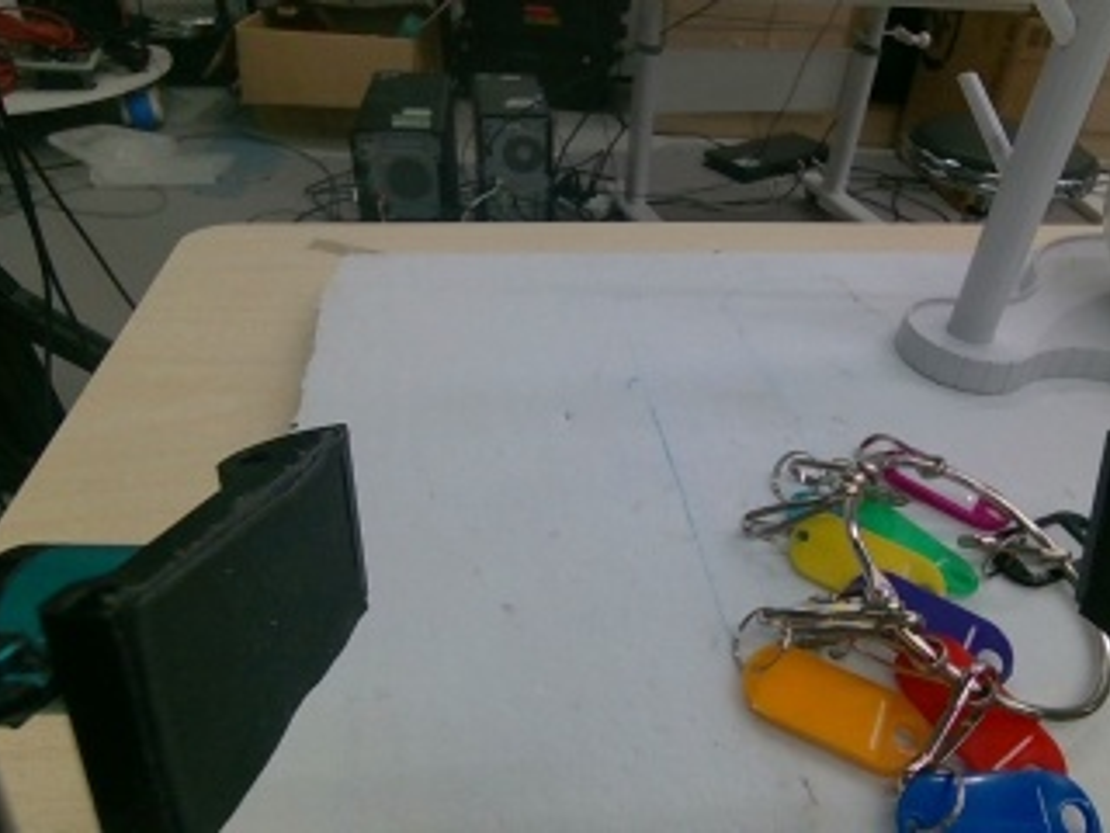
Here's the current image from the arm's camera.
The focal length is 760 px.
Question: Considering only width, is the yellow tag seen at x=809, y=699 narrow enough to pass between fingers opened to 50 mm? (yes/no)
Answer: Yes.

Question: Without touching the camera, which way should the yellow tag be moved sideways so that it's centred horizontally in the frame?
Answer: Left.

